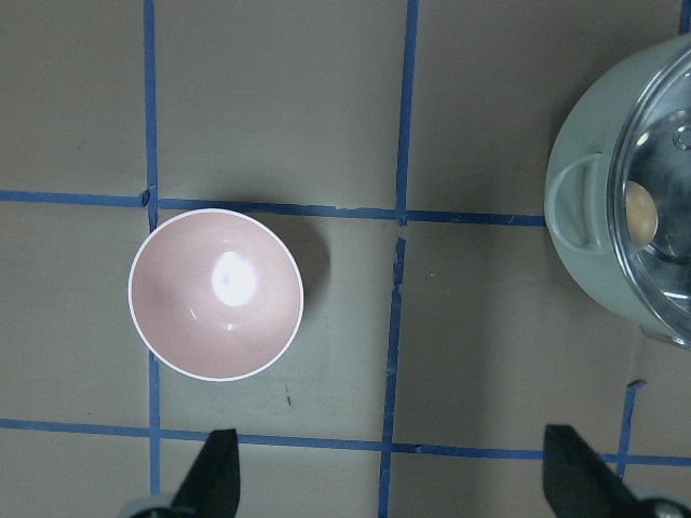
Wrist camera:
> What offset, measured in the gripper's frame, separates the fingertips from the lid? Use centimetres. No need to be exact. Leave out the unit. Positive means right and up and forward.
+23, +8, +25
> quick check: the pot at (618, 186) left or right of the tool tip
right
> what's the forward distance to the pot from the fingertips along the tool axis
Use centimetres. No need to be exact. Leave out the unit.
19
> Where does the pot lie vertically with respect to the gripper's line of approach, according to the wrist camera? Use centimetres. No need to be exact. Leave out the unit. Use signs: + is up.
+9
